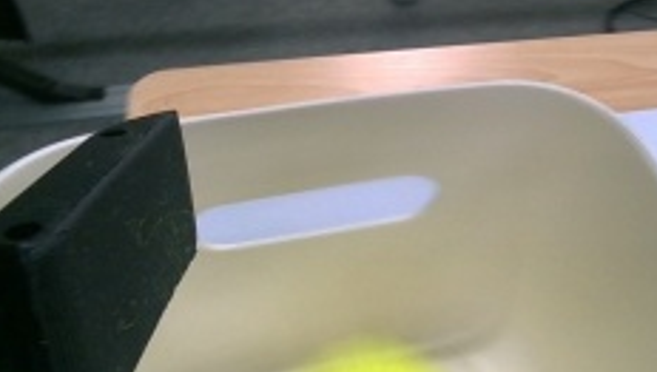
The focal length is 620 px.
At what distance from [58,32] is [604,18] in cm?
133.1

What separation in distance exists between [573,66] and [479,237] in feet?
0.85

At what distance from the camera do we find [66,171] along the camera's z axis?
0.08 metres

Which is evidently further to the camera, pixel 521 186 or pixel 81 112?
pixel 81 112

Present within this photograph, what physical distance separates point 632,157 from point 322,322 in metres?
0.14

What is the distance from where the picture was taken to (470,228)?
230 millimetres

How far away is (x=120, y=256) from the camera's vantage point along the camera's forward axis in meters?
0.08

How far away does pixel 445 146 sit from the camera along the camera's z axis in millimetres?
197

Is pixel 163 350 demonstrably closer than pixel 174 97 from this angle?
Yes

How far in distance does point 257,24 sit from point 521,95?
1.40m

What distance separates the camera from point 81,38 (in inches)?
58.55

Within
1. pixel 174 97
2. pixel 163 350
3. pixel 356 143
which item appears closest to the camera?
pixel 356 143

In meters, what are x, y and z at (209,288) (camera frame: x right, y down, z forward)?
(-0.043, 0.038, 0.233)

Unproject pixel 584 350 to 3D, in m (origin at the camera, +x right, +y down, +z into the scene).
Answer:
(0.095, 0.061, 0.218)

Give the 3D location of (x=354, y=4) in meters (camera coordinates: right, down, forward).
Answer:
(0.069, -0.456, 1.560)

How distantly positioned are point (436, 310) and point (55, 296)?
213 mm

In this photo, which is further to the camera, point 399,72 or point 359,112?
point 399,72

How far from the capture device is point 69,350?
73 millimetres

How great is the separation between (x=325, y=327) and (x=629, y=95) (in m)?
0.29

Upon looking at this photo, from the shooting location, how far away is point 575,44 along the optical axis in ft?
1.47

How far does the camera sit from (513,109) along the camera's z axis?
18.8 cm

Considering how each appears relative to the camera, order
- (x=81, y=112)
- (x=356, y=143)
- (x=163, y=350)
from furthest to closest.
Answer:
(x=81, y=112)
(x=163, y=350)
(x=356, y=143)

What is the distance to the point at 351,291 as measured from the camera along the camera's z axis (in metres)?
0.25
